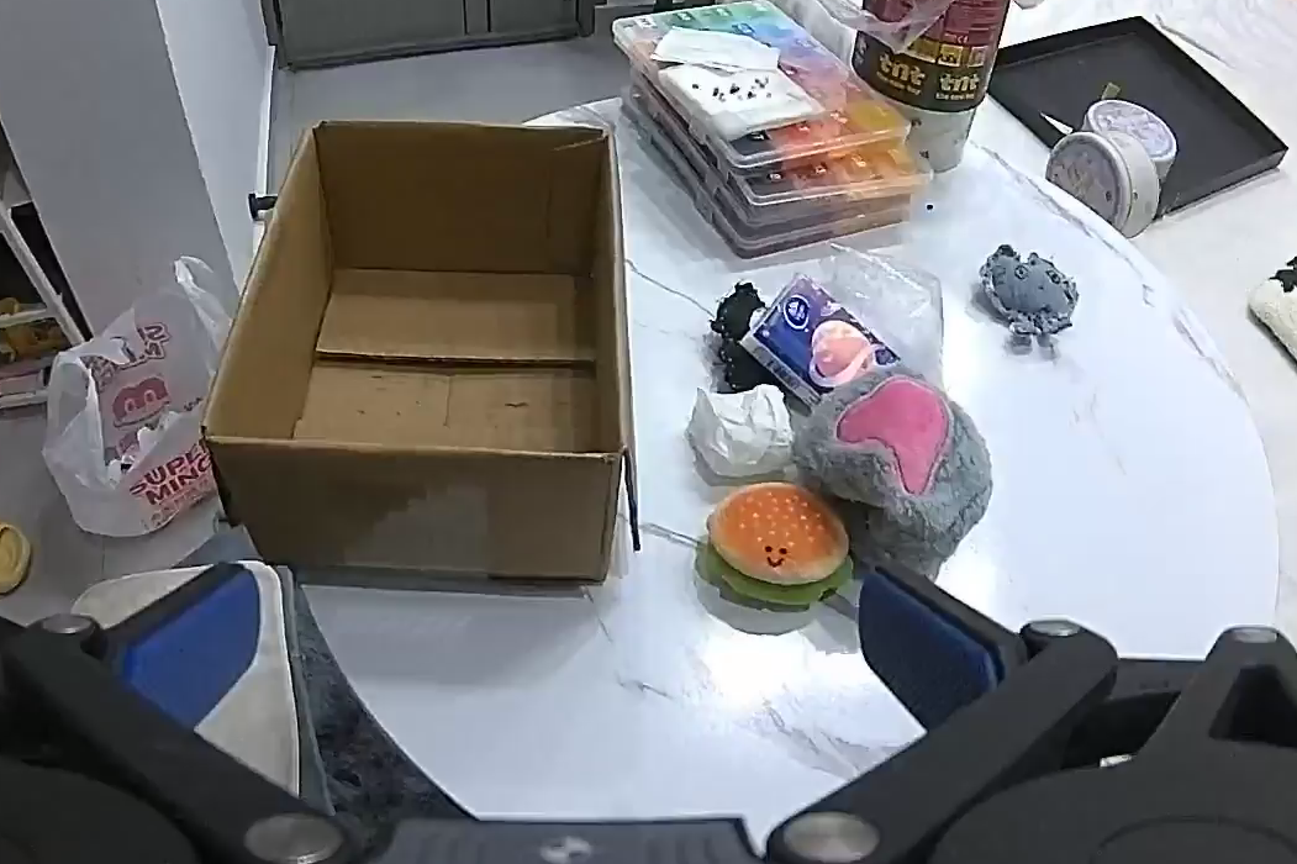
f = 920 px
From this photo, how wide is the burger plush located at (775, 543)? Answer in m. Close to 0.061 m.
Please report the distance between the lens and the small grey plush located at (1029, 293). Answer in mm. 496 mm, roughly.
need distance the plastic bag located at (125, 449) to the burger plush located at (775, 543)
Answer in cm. Close to 100.1 cm.
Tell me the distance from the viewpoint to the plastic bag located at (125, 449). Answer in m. That's 1.113 m.
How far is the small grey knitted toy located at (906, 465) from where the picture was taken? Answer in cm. Looks like 35.1 cm.
